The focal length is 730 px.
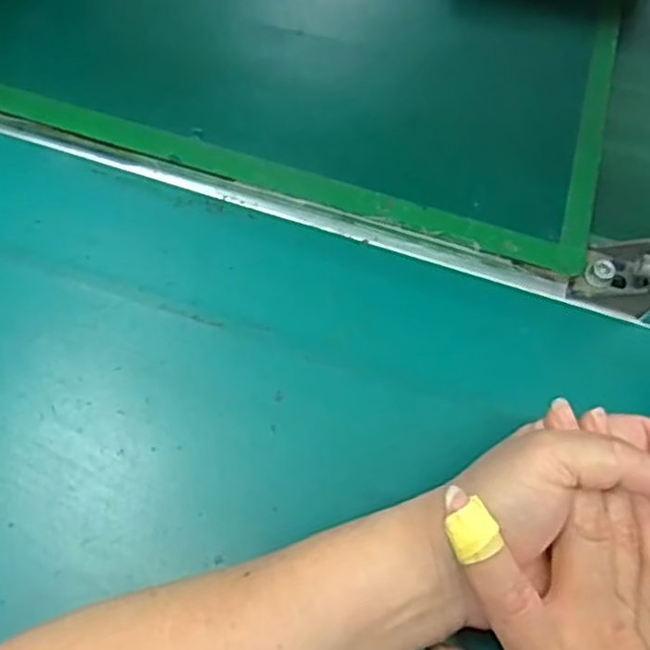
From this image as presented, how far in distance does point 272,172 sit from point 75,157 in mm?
124

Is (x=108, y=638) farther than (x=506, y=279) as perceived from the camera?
No

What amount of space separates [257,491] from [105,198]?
0.642ft

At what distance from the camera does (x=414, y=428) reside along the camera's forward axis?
1.330 feet

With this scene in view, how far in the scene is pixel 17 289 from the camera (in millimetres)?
412

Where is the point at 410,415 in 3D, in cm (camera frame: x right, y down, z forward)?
(4.5, 4.7, 40.7)

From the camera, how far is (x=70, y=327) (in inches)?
15.90

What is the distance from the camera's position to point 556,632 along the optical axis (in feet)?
1.019

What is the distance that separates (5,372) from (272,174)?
18.7cm

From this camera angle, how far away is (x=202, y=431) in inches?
15.39

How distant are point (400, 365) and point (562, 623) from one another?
0.147 m

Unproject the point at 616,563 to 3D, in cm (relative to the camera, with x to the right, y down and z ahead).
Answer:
(11.9, 9.6, 32.4)

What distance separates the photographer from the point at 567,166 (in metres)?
0.446

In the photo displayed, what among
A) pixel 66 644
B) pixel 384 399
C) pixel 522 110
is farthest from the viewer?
pixel 522 110

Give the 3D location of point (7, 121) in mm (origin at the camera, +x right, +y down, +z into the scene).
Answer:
(-200, -129, 436)

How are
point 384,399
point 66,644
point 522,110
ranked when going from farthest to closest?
point 522,110, point 384,399, point 66,644

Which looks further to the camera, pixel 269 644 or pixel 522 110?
pixel 522 110

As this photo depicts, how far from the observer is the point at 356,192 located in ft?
1.400

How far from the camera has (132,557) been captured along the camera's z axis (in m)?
0.367

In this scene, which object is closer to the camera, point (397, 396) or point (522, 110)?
point (397, 396)

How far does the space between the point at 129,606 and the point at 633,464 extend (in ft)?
0.696

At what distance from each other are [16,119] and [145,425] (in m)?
0.212

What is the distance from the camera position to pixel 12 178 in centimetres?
43.4
